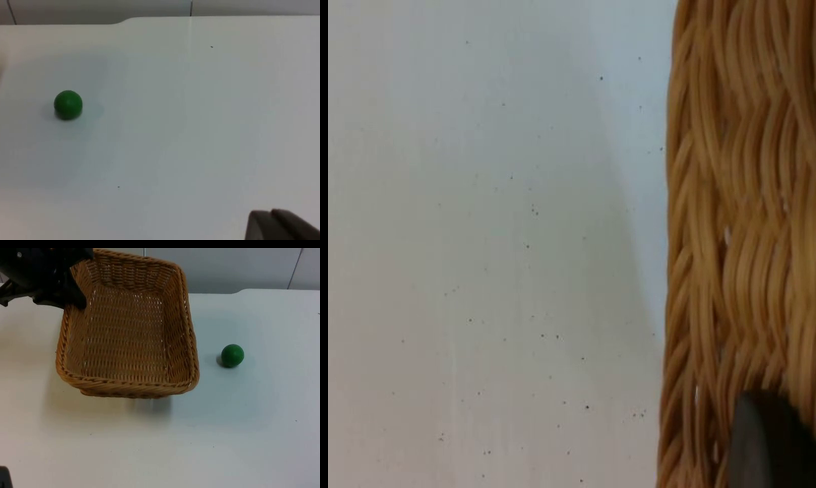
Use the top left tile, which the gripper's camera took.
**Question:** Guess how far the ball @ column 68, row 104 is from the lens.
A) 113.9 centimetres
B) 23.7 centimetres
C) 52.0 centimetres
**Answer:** C)

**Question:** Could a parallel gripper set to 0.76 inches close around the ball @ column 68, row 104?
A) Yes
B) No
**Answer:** B)

